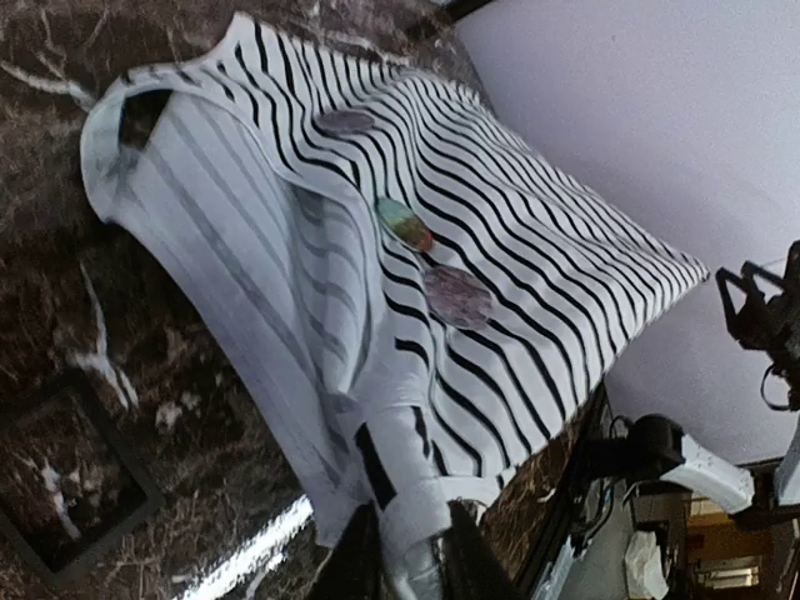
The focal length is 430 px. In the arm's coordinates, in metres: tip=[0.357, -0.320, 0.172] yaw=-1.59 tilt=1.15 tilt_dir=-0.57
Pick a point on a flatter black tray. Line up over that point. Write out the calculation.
Flatter black tray: pixel (54, 390)
Where the gripper would land: (181, 499)
Offset right in the picture ≈ -0.070 m
Offset up in the picture ≈ 0.036 m
Picture right, in the arm's axes = (cos(yaw), sin(yaw)) = (cos(-1.59), sin(-1.59)) = (-0.019, -1.000)
Picture up, in the arm's axes = (-sin(yaw), cos(yaw)) = (1.000, -0.019)
Move = offset right · picture right + offset up · picture up = -0.070 · (-0.019, -1.000) + 0.036 · (1.000, -0.019) = (0.037, 0.069) m
Target = tip + move = (0.357, -0.320) + (0.037, 0.069) = (0.394, -0.251) m
Length of the move = √(0.037² + 0.069²) = 0.078 m
Lined up to begin with (within 0.02 m)? 0.078 ≥ 0.02, so no
